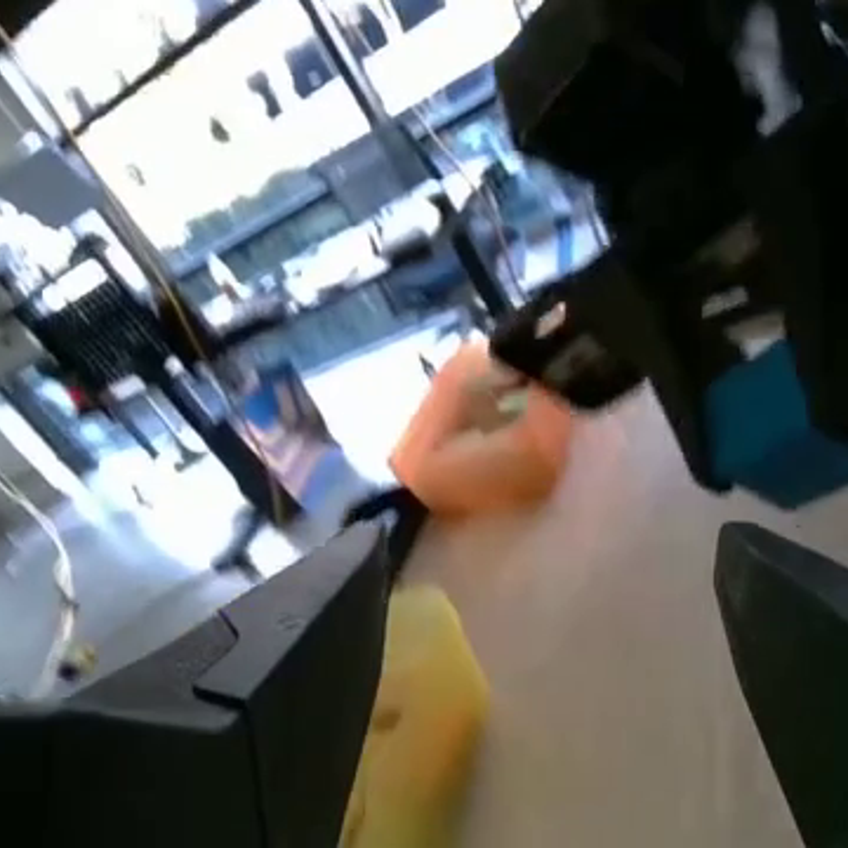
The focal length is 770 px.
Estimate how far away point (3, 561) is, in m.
4.137
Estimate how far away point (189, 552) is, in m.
3.151
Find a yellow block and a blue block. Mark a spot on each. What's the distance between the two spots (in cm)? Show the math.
Yellow block: at (434, 686), depth ≈ 38.1 cm
Blue block: at (778, 458), depth ≈ 18.9 cm
Offset in the image plane ≈ 15.2 cm
Depth offset = 38.1 - 18.9 = 19.2 cm
Distance = sqrt(offset in the image plane^2 + depth offset^2) = sqrt(15.2^2 + 19.2^2) = 24.5 cm
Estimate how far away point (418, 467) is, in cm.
58.6
